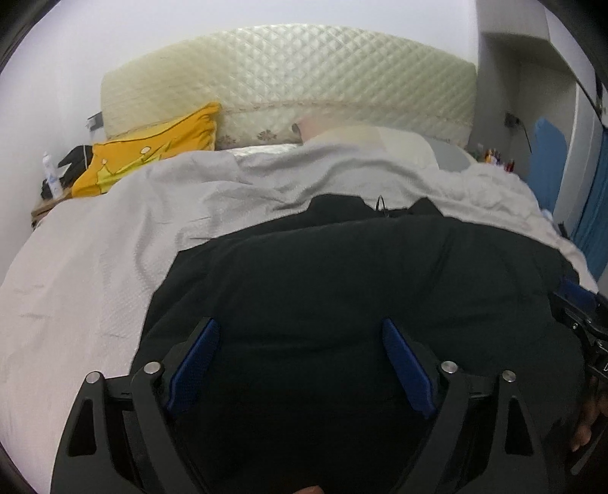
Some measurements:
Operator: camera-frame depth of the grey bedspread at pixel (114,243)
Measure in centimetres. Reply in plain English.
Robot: Looks like 30.5 centimeters.
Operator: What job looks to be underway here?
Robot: Handling or folding a garment
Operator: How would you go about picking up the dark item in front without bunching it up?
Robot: Grip two edges and lift evenly
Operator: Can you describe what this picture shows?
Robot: Black grippers with blue pads are at a dark padded garment on a bed with a pale covering, a yellow pillow and a quilted cream headboard.
